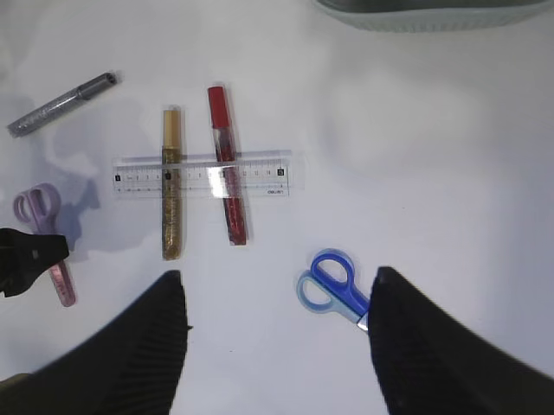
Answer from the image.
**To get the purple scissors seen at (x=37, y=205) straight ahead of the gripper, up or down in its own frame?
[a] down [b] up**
a

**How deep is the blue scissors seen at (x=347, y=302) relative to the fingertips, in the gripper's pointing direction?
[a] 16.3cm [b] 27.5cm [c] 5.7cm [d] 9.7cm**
a

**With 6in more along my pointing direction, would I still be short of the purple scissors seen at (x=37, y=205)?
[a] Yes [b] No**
a

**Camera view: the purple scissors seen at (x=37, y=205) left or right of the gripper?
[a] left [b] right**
a

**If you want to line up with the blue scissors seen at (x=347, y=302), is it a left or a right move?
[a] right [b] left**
a

